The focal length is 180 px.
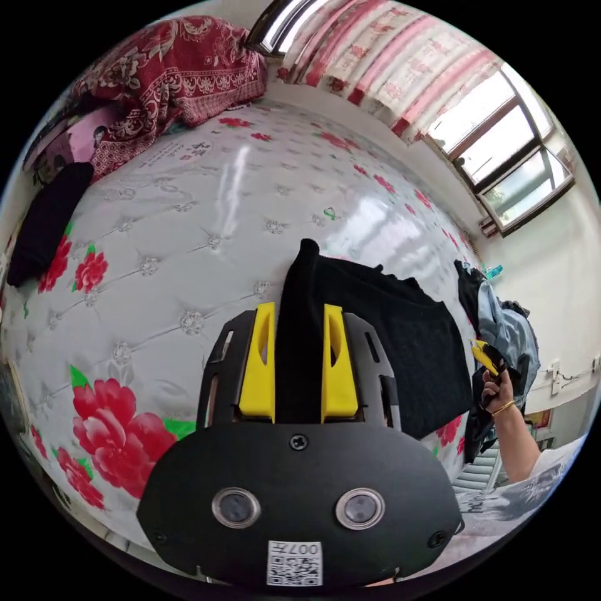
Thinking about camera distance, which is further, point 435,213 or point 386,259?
point 435,213

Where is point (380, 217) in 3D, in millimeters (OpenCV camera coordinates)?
(240, -267, 468)

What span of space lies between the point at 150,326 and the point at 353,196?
559 mm

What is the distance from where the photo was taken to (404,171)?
3.073ft

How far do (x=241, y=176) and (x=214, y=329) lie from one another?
1.080 feet

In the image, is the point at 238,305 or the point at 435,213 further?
the point at 435,213

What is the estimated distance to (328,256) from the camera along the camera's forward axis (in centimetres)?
31.5

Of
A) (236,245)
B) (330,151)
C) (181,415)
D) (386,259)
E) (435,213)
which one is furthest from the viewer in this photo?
(435,213)

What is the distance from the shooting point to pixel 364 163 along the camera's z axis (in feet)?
2.083

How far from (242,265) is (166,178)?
0.275m

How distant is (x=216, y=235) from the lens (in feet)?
0.786

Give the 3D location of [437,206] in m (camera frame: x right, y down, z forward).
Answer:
(1.102, -0.798, 1.029)

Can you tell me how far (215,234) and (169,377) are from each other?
0.689 ft

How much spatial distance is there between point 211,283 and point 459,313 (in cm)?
76.7

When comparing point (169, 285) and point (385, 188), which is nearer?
point (169, 285)

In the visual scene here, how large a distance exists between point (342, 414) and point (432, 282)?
0.582 m

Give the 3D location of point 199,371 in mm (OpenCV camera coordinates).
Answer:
(-119, 77, 174)

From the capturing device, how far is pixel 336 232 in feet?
1.152

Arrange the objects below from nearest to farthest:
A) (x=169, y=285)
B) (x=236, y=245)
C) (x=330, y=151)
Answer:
(x=169, y=285), (x=236, y=245), (x=330, y=151)

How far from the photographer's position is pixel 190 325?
18.6cm

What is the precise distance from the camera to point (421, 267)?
1.535 feet

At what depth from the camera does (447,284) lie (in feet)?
1.726

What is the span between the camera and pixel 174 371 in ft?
0.528
